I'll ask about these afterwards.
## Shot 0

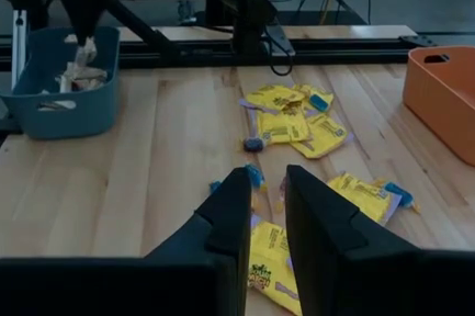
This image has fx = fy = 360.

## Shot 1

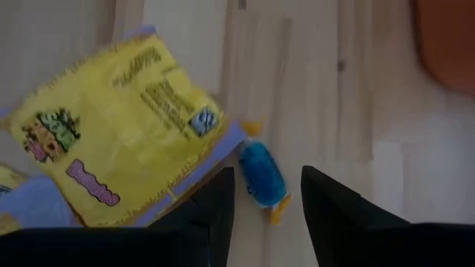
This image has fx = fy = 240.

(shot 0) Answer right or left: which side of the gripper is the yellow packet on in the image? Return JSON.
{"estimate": "right"}
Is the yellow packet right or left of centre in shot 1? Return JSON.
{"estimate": "left"}
